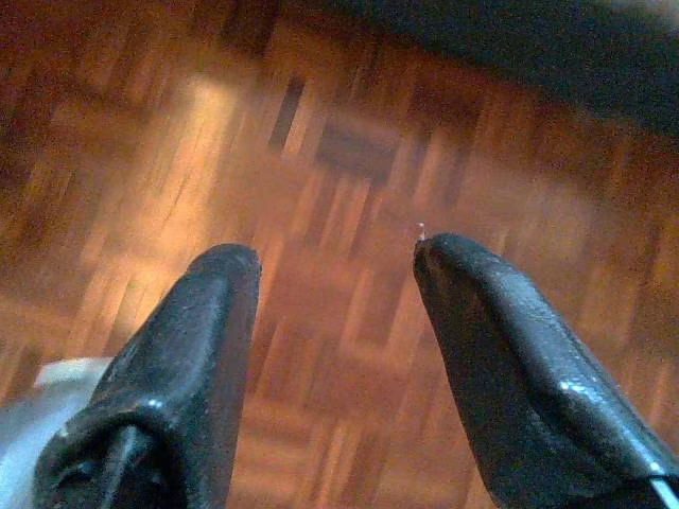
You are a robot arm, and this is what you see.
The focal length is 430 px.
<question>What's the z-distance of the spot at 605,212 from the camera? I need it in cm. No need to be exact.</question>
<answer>approximately 82 centimetres</answer>
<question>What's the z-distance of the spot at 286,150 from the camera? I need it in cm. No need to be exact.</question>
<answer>approximately 69 centimetres</answer>
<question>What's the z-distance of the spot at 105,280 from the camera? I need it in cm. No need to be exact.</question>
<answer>approximately 62 centimetres</answer>
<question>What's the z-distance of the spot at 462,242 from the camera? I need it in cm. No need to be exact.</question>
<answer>approximately 9 centimetres</answer>
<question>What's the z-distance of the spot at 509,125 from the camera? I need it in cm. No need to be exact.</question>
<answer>approximately 80 centimetres</answer>
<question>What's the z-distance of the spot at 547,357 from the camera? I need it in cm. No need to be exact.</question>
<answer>approximately 6 centimetres</answer>
